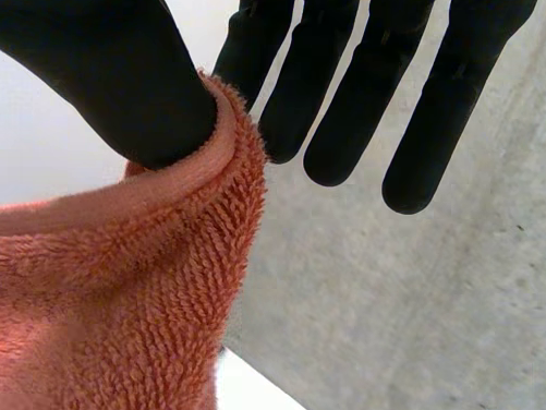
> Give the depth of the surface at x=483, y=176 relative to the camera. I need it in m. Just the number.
0.662
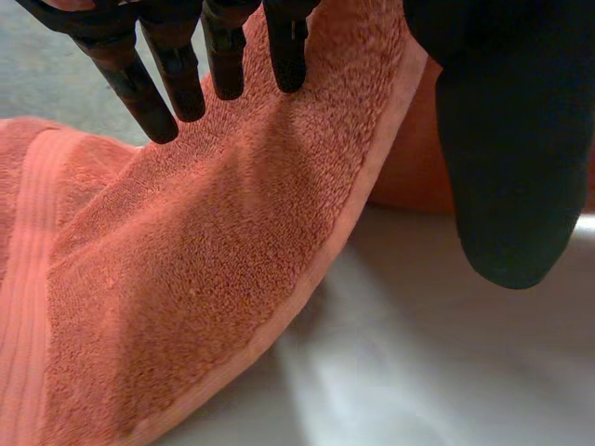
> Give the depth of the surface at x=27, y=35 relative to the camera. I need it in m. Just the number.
0.522
